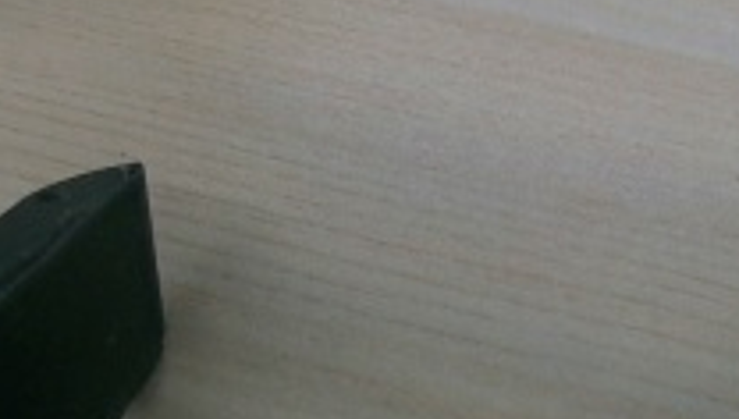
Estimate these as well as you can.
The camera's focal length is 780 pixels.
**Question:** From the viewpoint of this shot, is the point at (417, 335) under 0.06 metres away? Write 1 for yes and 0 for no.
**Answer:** 0

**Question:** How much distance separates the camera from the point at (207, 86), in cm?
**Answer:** 11.6 centimetres

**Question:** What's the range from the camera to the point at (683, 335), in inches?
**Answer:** 3.7 inches

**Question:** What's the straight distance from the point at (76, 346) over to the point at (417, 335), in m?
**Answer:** 0.043 metres

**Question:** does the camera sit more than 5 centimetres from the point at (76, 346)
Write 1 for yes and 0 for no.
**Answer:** 1

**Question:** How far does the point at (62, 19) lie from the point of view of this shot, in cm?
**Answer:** 12.3 centimetres

